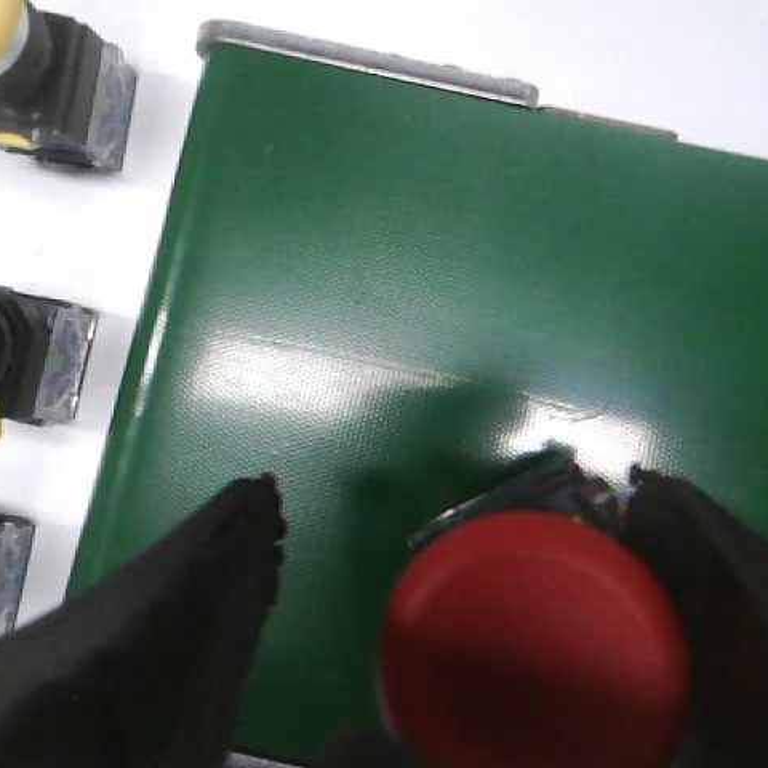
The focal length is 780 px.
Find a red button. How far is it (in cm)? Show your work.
Location: (536, 648)
Opposite edges: (383, 640), (684, 640)
Apparent span = 684 - 383 = 301 px
Actual span ≈ 3.7 cm
Distance from the camera = focal length × actual span / apparent span = 780 × 3.7 / 301 = 9.6 cm
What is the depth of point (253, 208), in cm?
17.6
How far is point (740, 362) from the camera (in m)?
0.172
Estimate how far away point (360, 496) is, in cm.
17.1
